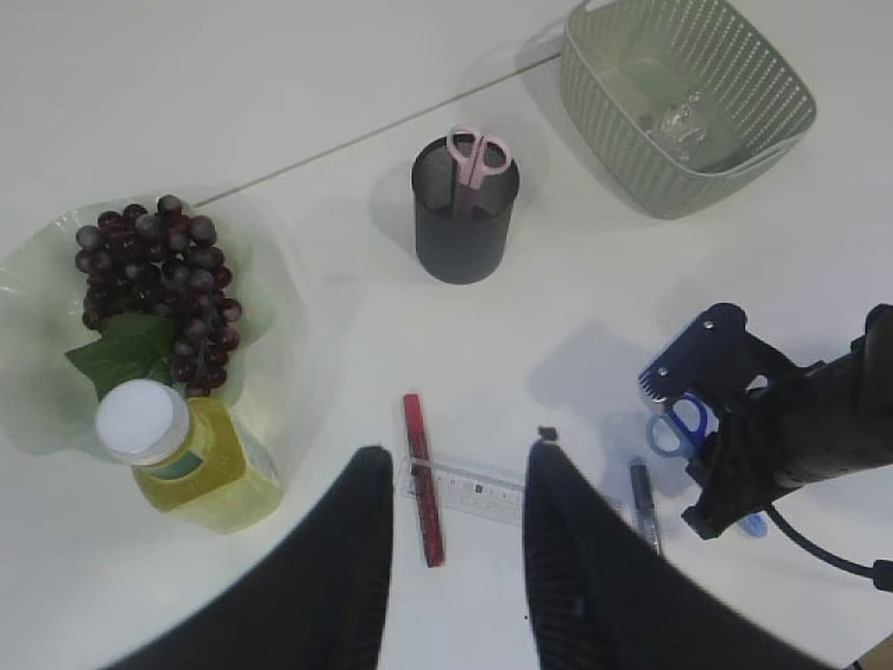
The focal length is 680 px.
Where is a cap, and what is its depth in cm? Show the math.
Pixel: (144, 415)
Opposite edges: (111, 390), (173, 453)
Apparent size = √((173 − 111)² + (453 − 390)²) = 88 px
Real size ≈ 4.3 cm
Depth = focal length × real size / apparent size = 680 × 4.3 / 88 = 33.2 cm
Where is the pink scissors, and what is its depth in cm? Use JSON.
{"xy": [476, 170], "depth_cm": 54.5}
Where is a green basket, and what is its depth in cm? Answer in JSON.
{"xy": [636, 55], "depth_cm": 69.9}
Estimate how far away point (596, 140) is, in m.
0.644
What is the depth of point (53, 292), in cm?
56.2
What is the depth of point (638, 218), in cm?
63.5
